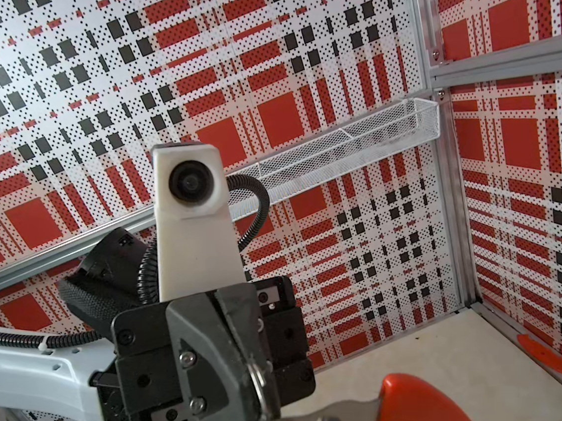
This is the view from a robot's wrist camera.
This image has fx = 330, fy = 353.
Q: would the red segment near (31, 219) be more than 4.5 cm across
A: Yes.
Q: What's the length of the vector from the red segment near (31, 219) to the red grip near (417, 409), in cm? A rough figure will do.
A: 71 cm.
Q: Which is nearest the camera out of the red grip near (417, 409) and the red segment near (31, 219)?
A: The red grip.
